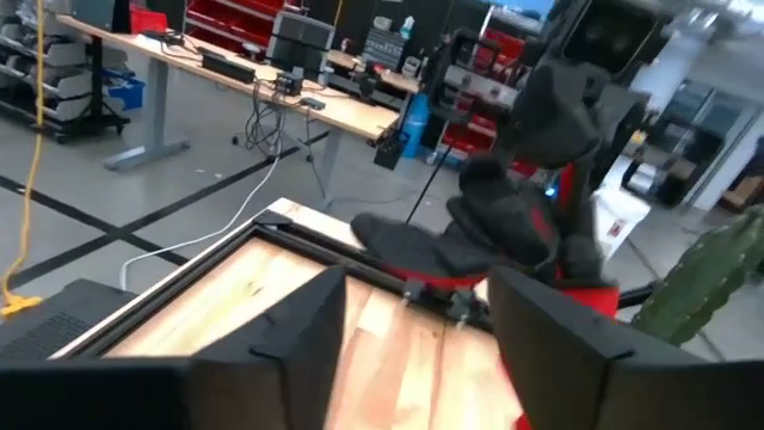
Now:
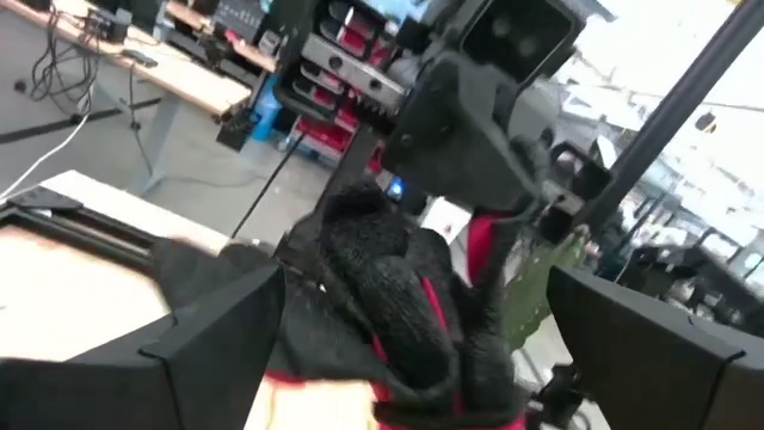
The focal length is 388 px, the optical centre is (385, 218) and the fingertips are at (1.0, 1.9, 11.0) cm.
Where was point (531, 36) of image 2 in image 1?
[622, 35]
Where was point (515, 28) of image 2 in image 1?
[606, 32]
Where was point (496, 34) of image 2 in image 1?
[589, 39]
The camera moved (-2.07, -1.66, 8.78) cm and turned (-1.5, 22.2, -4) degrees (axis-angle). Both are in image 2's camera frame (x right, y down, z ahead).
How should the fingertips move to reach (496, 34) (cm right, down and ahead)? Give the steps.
Same point in image 1: (589, 39)
Lens distortion: small
Corrected for the turn = (589, 39) rotated by (1.5, -22.2, 4) degrees = (434, 56)
Shift in x = 434 - 496 = -62 px
Pixels from centre = 434 - 385 = 49 px
Depth = (focal length × move right - pixels from centre × move ahead) / shift = (388 × (-2.07) - 49 × 8.78) / (-62) = (-803.16 - 430.22) / (-62) = -1233.38 / (-62) = 19.9 cm
Right of the camera = (x - centre x) × depth / focal length = (496 - 385) × 19.9 / 388 = 5.7 cm
Down from the camera = (y - centre y) × depth / focal length = (34 - 218) × 19.9 / 388 = -9.4 cm
Offset = (right, down, depth) - fingertips = (5.7, -9.4, 19.9) - (1.0, 1.9, 11.0) = (4.7, -11.3, 8.9) cm
If I closed now, would that point be between the fingertips? no
